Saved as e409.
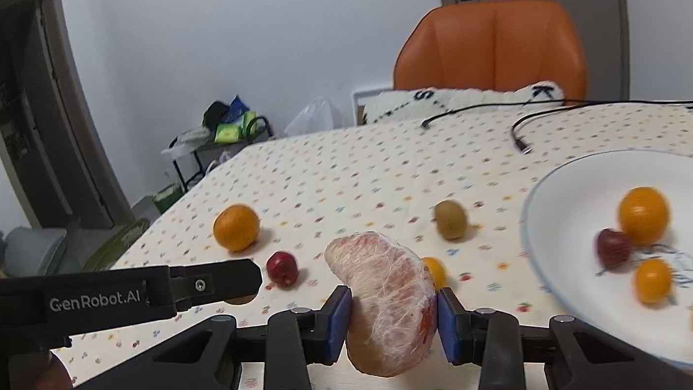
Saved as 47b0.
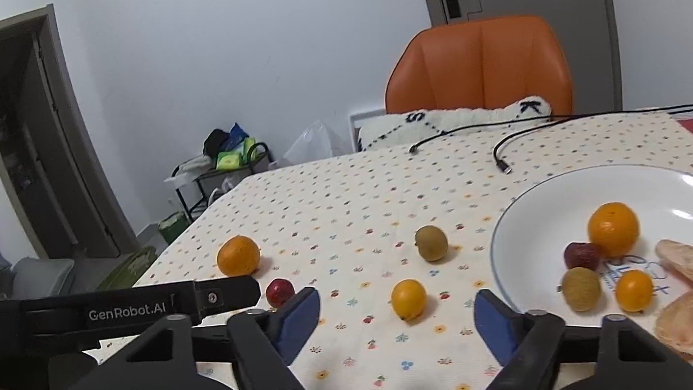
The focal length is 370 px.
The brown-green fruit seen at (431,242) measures 0.025 metres across.
